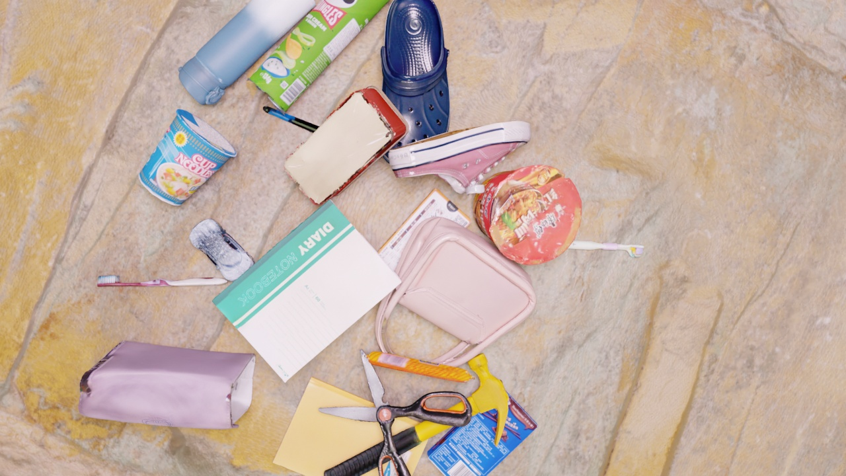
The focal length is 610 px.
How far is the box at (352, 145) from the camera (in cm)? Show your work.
Edges: (298, 186), (393, 104)
True span across the view ≈ 17.3 cm
Apparent span = √((393 − 298)² + (186 − 104)²) = 125 px
Depth = focal length × true span / apparent span = 610 × 17.3 / 125 = 84.4 cm
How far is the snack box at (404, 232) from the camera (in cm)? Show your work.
Edges: (453, 203), (393, 269)
True span across the view ≈ 13.5 cm
Apparent span = √((453 − 393)² + (269 − 203)²) = 89 px
Depth = focal length × true span / apparent span = 610 × 13.5 / 89 = 92.5 cm
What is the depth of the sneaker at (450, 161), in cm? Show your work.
Edges: (389, 165), (530, 136)
True span across the view ≈ 20.1 cm
Apparent span = √((530 − 389)² + (165 − 136)²) = 144 px
Depth = focal length × true span / apparent span = 610 × 20.1 / 144 = 85.1 cm
